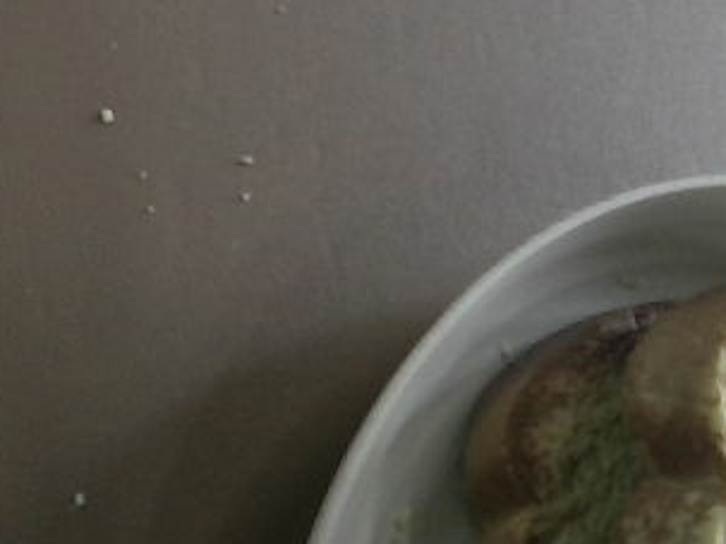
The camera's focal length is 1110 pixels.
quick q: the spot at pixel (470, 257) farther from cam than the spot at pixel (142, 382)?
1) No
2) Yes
2
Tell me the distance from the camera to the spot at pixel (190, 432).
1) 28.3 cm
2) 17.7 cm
2
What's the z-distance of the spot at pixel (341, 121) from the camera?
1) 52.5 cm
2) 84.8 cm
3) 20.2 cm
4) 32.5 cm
3
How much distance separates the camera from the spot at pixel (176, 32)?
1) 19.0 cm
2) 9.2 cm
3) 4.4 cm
1
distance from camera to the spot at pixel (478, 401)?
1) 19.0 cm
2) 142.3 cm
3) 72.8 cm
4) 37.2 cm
1
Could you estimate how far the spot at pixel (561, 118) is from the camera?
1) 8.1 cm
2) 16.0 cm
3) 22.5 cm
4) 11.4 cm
3
